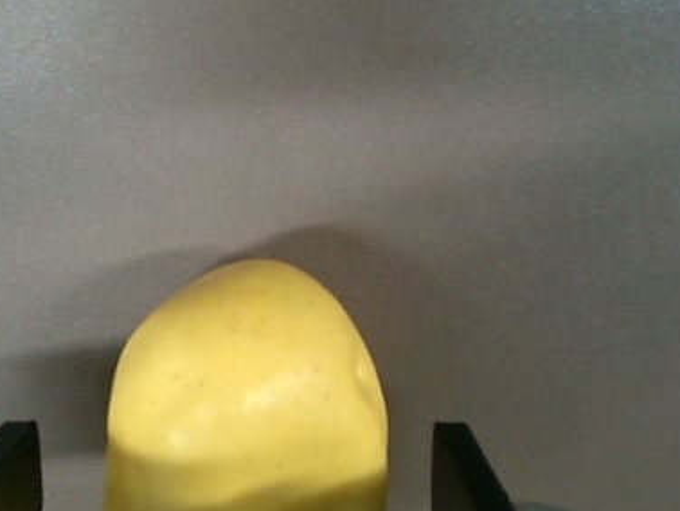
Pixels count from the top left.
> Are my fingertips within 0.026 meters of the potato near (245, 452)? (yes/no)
No
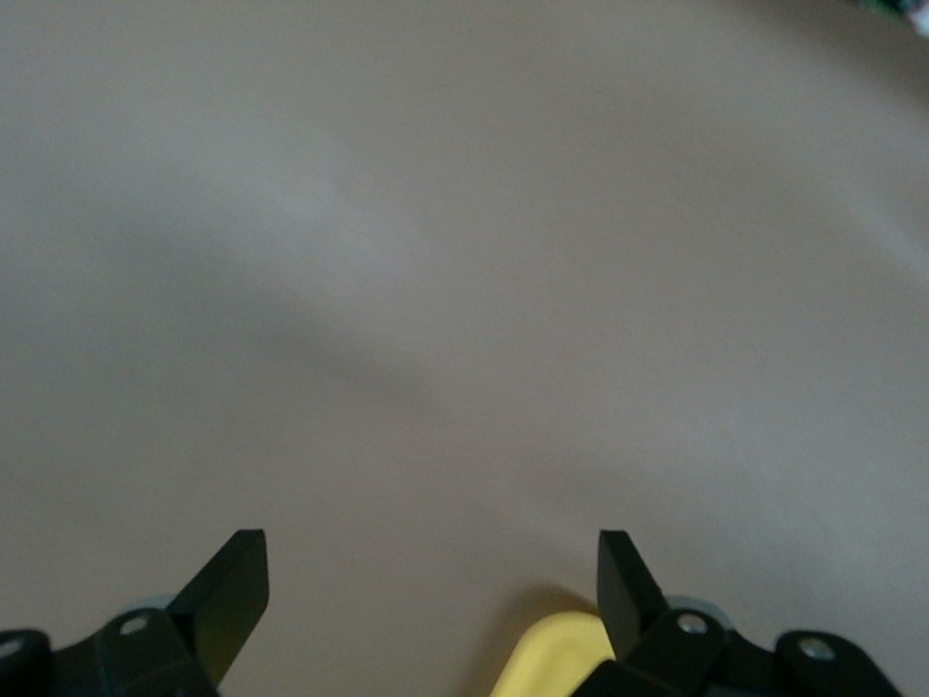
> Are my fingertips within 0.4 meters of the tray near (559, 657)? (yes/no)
Yes
